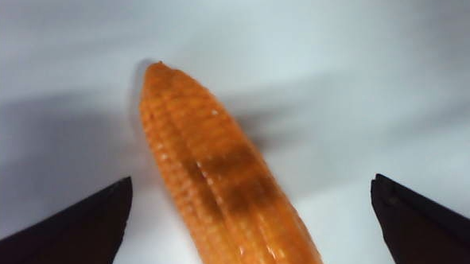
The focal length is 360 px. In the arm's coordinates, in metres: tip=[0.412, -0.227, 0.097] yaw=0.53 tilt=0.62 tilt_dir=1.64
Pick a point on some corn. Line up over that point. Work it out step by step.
Corn: at (253, 242)
Spot straight below the gripper: (241, 187)
Error right in the image ≈ 0.005 m
Error up in the image ≈ -0.021 m
Image right, in the arm's axes = (cos(yaw), sin(yaw)) = (cos(0.53), sin(0.53)) = (0.863, 0.506)
Image up, in the arm's axes = (-sin(yaw), cos(yaw)) = (-0.506, 0.863)
Move = error right × image right + error up × image up = 0.005 × (0.863, 0.506) + (-0.021) × (-0.506, 0.863) = (0.015, -0.016) m
New position = tip + move = (0.412, -0.227) + (0.015, -0.016) = (0.427, -0.243) m
Distance to move = √(0.015² + (-0.016)²) = 0.022 m
Already lined up (within 0.02 m)? 0.022 ≥ 0.02, so no
